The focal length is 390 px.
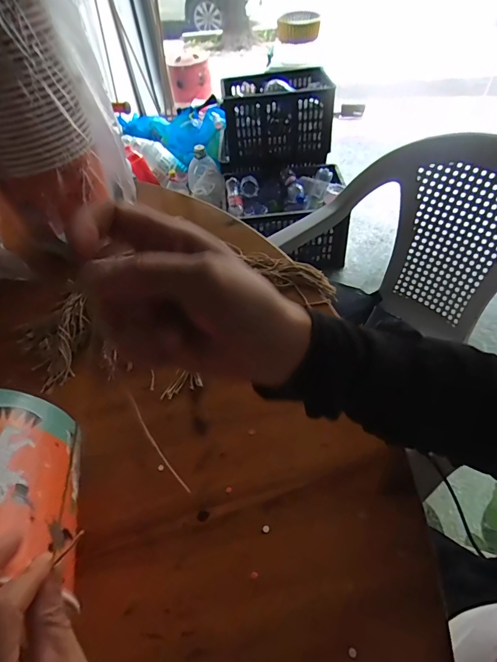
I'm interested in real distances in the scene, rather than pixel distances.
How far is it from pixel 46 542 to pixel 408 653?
0.26m

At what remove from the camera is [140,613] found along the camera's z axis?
29.9 cm

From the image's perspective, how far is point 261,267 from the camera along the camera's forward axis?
1.757 feet

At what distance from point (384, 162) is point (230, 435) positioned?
2.399 feet

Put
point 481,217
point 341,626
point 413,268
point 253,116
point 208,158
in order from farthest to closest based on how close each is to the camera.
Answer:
point 208,158 → point 253,116 → point 413,268 → point 481,217 → point 341,626

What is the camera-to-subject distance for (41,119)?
44.9 centimetres

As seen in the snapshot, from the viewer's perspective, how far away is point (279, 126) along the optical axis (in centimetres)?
154.5

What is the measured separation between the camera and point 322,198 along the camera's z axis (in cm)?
150.0

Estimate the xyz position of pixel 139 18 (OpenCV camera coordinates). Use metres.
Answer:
(-0.608, -1.736, 2.156)

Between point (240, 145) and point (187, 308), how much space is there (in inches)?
62.77

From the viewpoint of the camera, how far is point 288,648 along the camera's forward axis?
0.907 feet

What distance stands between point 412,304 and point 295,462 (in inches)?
27.94

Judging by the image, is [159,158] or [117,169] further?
[159,158]

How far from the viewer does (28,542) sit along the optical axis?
0.764ft

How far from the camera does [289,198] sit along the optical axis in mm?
1518

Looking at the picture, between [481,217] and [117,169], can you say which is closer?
[117,169]

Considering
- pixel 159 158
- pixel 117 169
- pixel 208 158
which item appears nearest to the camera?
pixel 117 169

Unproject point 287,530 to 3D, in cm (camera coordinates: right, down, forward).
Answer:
(3.3, 16.9, 33.0)

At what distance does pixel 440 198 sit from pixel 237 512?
76.8 centimetres

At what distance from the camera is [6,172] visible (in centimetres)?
48.0

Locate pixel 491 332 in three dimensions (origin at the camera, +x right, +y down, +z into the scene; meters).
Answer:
(0.857, 0.005, 1.372)

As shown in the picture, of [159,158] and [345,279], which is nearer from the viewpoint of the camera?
[345,279]
